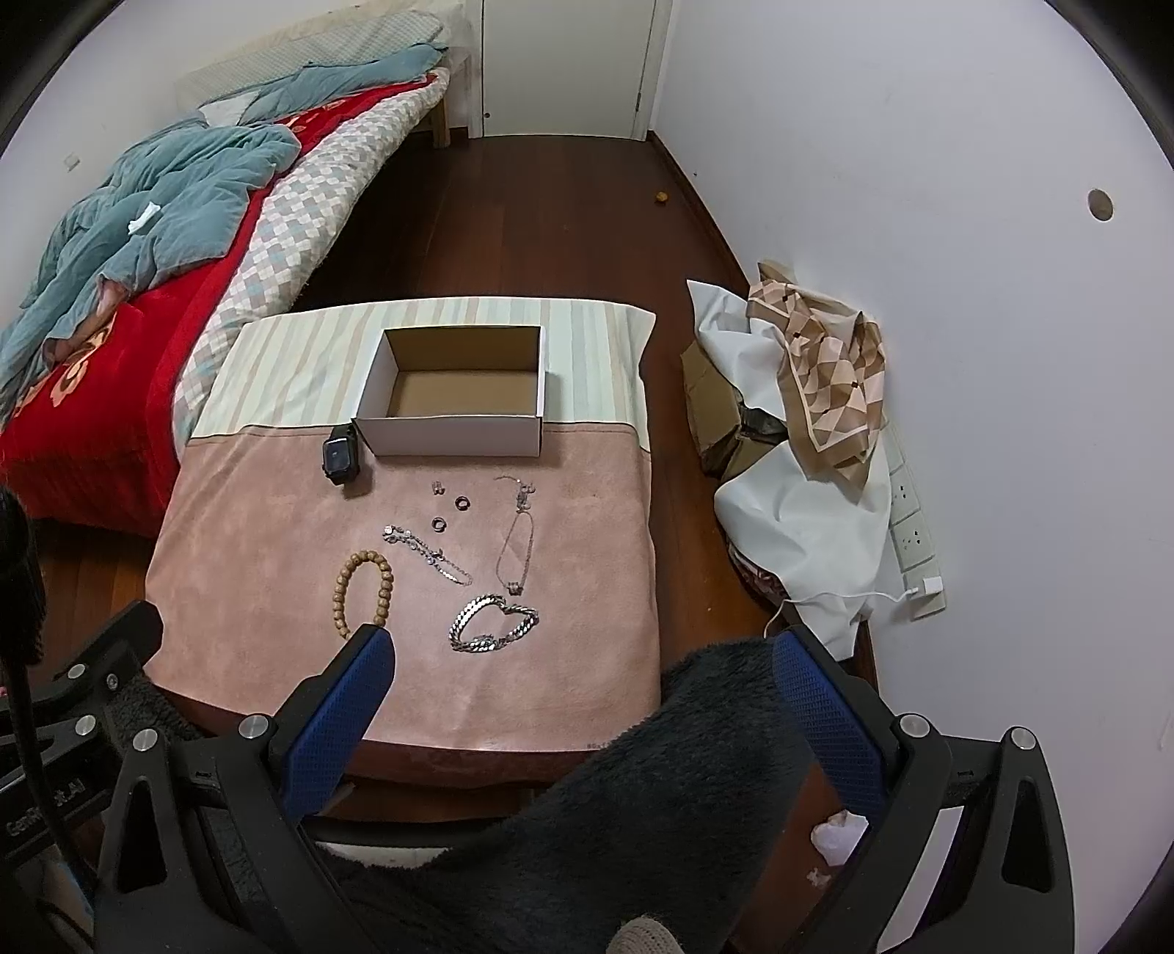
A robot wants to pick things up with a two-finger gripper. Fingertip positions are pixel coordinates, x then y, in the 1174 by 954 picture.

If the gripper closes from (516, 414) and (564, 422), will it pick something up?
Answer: Yes

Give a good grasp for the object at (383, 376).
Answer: [[349, 414], [392, 408]]

